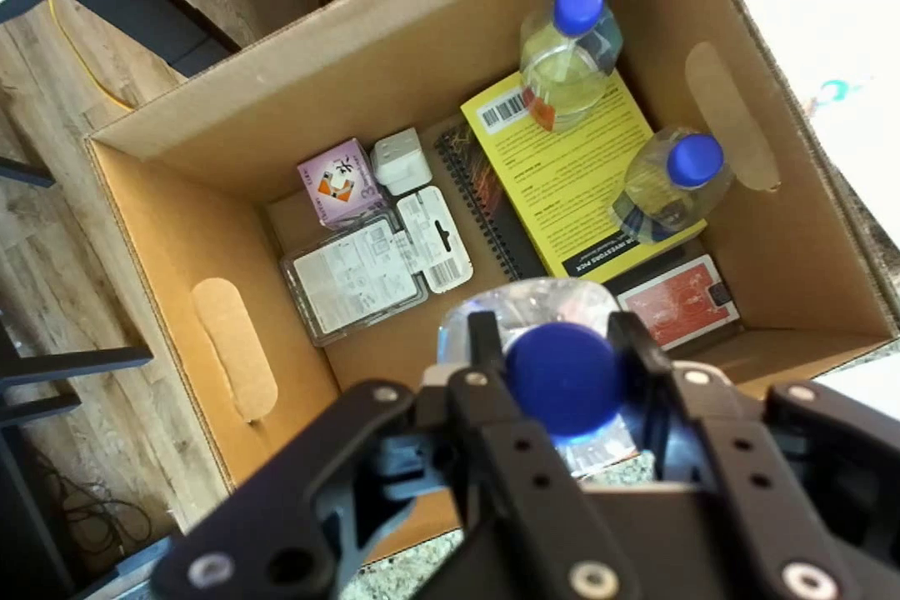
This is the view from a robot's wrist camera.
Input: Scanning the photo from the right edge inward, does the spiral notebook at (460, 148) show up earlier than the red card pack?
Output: no
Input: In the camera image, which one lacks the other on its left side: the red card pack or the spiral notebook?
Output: the spiral notebook
